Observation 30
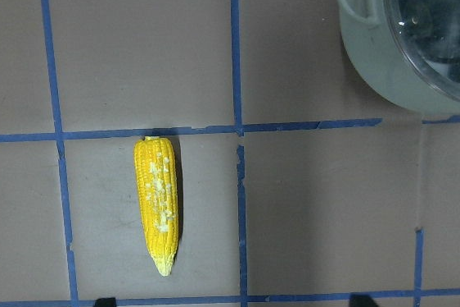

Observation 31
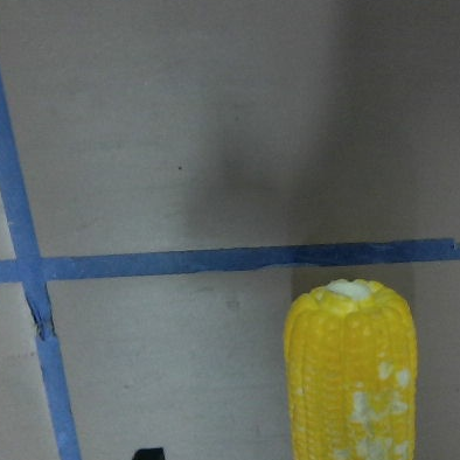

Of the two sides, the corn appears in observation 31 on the right.
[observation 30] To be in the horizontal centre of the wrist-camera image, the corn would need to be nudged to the right.
